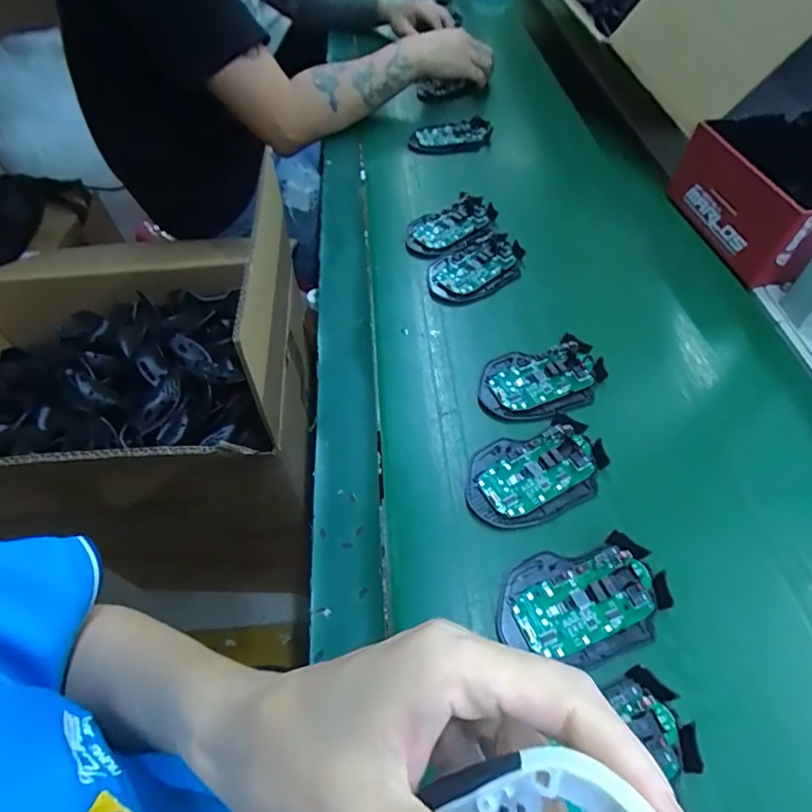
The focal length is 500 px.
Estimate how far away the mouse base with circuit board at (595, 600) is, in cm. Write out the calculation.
Edges: (497, 633), (667, 580)
Physical span ≈ 11.8 cm
Span in the image = √((667 − 497)² + (633 − 580)²) = 178 px
Depth = focal length × physical span / span in the image = 500 × 11.8 / 178 = 33.1 cm
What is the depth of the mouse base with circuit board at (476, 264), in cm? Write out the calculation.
Edges: (429, 292), (523, 248)
Physical span ≈ 11.0 cm
Span in the image = √((523 − 429)² + (292 − 248)²) = 104 px
Depth = focal length × physical span / span in the image = 500 × 11.0 / 104 = 52.9 cm
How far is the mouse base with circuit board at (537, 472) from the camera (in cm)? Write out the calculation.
Edges: (467, 505), (604, 449)
Physical span ≈ 11.6 cm
Span in the image = √((604 − 467)² + (505 − 449)²) = 148 px
Depth = focal length × physical span / span in the image = 500 × 11.6 / 148 = 39.2 cm
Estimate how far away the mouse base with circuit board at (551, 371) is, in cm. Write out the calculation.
Edges: (478, 403), (603, 359)
Physical span ≈ 11.7 cm
Span in the image = √((603 − 478)² + (403 − 359)²) = 133 px
Depth = focal length × physical span / span in the image = 500 × 11.7 / 133 = 44.0 cm
